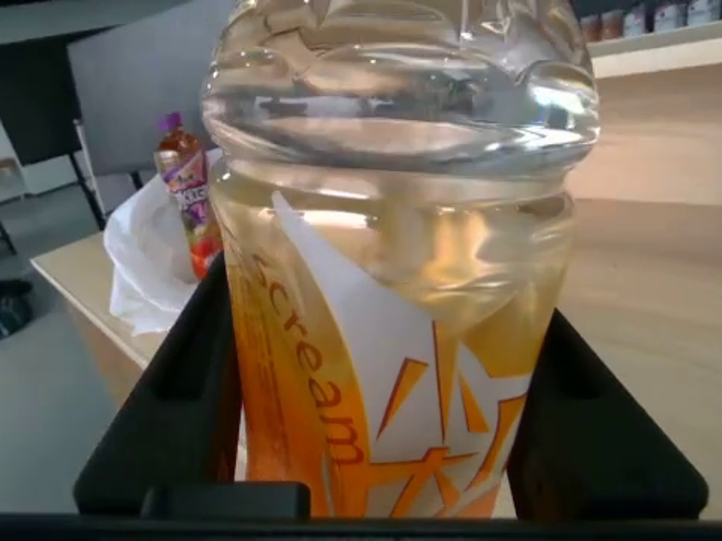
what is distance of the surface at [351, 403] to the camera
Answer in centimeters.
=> That's 7.9 cm.
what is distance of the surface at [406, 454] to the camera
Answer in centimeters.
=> That's 8.3 cm.
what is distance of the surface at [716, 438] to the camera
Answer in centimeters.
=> That's 28.9 cm.
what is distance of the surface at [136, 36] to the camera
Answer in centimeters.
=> That's 96.5 cm.
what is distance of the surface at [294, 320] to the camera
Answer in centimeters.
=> That's 7.8 cm.
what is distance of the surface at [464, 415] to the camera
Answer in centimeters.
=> That's 8.2 cm.
